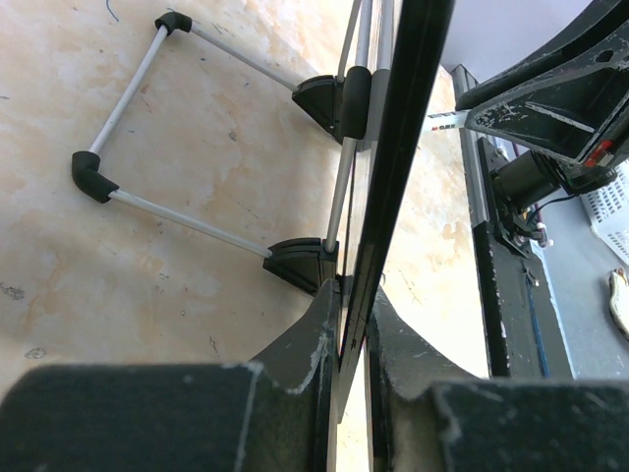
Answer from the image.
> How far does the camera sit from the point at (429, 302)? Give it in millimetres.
332 mm
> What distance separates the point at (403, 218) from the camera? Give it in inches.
14.5 in
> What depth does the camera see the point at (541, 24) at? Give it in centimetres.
66.3 cm
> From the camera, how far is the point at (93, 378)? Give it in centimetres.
3.6 cm
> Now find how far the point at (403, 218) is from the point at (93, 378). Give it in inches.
13.6 in
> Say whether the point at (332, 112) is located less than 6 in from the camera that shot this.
No
